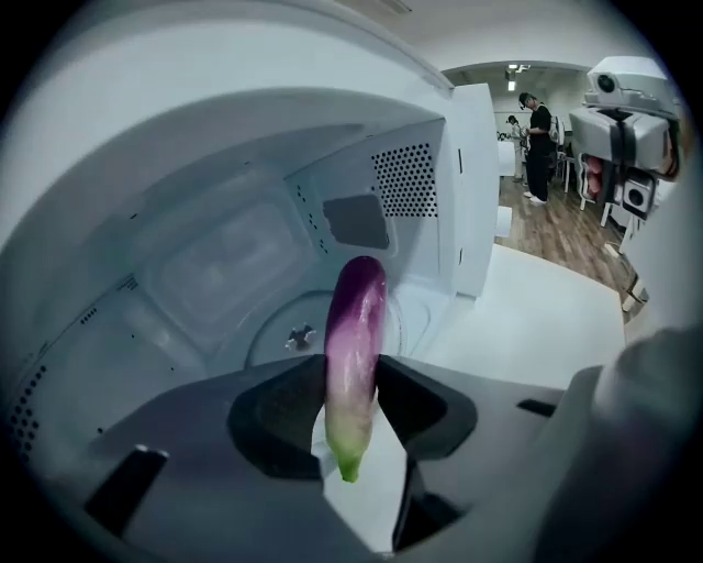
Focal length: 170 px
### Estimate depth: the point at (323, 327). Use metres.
0.206 metres

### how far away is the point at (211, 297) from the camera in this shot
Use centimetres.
21.2 centimetres

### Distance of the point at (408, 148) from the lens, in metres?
0.116 metres

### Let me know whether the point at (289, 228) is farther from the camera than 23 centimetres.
yes

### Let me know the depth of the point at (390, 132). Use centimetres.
11.2 centimetres

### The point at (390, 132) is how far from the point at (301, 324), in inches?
9.4 inches

